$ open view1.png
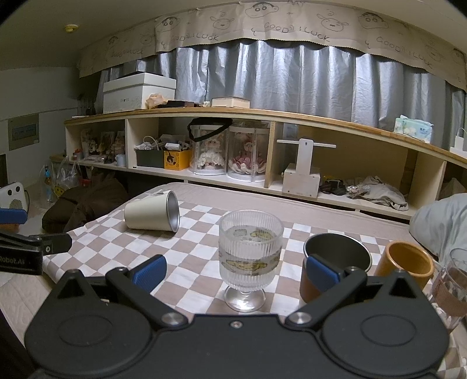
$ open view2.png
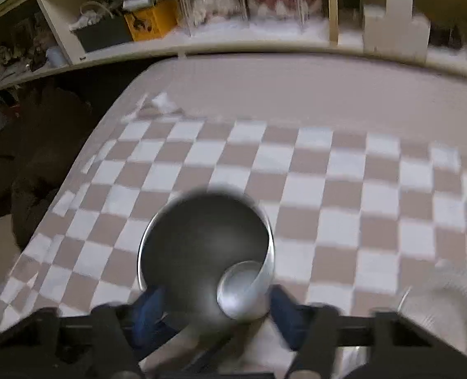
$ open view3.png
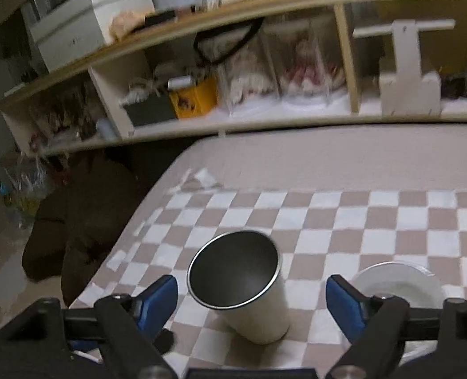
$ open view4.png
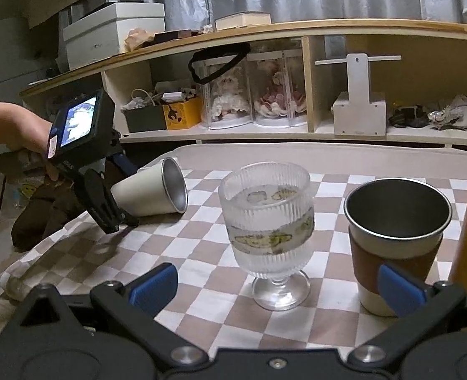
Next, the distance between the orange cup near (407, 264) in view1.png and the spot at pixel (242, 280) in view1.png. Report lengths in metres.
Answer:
0.208 metres
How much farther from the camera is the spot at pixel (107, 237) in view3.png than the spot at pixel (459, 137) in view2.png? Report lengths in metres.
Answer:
0.318 metres
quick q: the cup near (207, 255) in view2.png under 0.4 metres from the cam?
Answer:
yes
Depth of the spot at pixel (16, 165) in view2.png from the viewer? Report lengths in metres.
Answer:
0.650 metres
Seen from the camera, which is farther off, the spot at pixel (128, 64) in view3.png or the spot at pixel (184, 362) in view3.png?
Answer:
the spot at pixel (128, 64) in view3.png
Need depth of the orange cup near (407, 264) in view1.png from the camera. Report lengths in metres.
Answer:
0.202 metres
